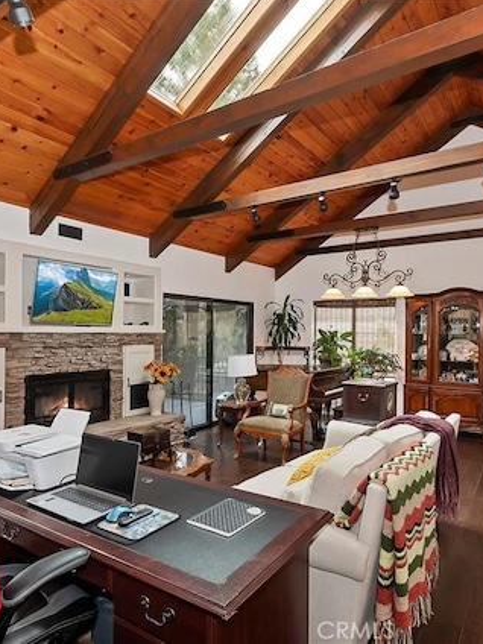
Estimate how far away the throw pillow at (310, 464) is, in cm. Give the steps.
Edges: (288, 486), (330, 447)
Physical span ~ 34.7 cm
Span in the image = sqrt((330 - 288)**2 + (486 - 447)**2) = 57 px
Focal length ~ 460 px
Distance from the camera = focal length * physical span / span in the image = 460 * 34.7 / 57 = 280.0 cm
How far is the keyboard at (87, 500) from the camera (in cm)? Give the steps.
Edges: (61, 488), (116, 506)
Physical span ~ 25.1 cm
Span in the image = sqrt((116 - 61)**2 + (506 - 488)**2) = 58 px
Distance from the camera = focal length * physical span / span in the image = 460 * 25.1 / 58 = 199.1 cm
